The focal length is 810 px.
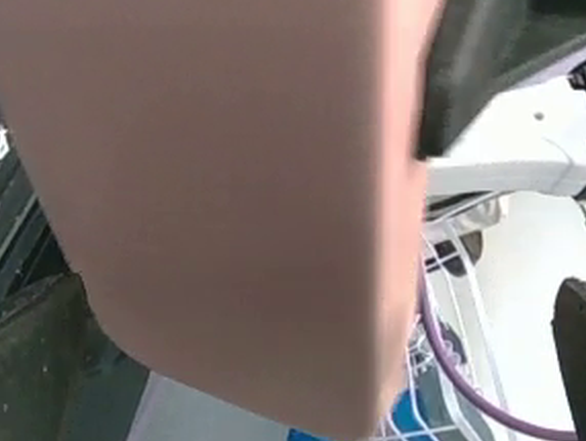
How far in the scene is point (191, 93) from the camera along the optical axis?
4.42 inches

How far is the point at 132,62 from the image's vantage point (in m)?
0.112

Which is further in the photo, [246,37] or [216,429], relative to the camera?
[216,429]

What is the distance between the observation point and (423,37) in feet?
0.356

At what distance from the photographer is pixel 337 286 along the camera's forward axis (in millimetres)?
132

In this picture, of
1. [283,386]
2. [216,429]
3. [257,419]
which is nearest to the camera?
[283,386]

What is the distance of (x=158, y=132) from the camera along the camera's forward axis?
0.397 feet

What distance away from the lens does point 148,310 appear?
16.4 cm

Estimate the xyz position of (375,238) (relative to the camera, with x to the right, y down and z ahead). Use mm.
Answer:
(13, 3, 120)

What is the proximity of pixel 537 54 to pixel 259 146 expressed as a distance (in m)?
0.066

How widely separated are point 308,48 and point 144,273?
0.231 ft

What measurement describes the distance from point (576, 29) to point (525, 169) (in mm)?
323

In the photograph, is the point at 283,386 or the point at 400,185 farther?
the point at 283,386

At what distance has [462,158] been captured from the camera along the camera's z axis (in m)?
0.466

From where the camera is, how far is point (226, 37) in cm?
10.3

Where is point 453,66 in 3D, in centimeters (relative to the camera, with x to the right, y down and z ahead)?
(2.3, -2.2, 11.2)

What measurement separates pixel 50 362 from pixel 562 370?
0.291 feet

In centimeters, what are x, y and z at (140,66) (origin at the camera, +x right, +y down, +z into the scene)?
(-2.1, -2.1, 11.2)

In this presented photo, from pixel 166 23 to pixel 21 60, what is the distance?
0.096 feet

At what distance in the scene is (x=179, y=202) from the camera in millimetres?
132

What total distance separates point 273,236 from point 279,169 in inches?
0.62

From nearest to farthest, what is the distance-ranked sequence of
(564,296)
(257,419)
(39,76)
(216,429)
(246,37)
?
1. (246,37)
2. (39,76)
3. (564,296)
4. (216,429)
5. (257,419)

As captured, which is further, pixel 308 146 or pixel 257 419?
pixel 257 419
